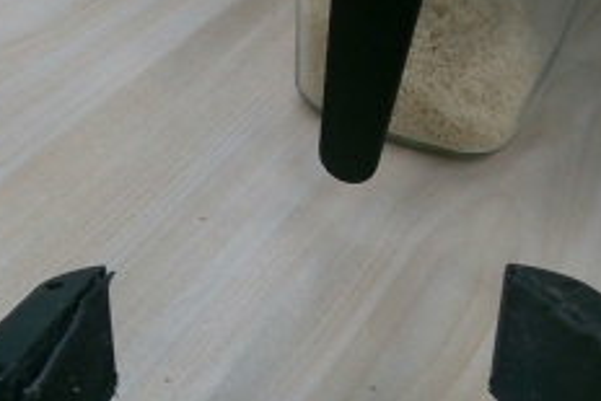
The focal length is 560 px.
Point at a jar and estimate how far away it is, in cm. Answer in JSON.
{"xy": [449, 32], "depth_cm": 14.0}
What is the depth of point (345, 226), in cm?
16.0
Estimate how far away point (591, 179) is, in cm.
16.6
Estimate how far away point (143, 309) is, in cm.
14.8
